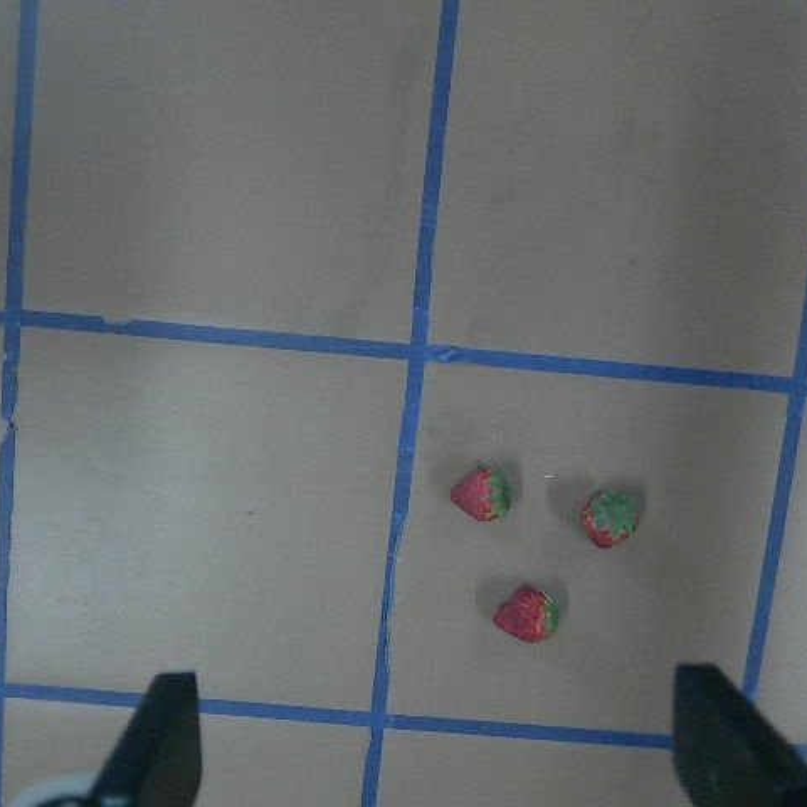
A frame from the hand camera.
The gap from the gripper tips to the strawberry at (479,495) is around 11.8 inches.
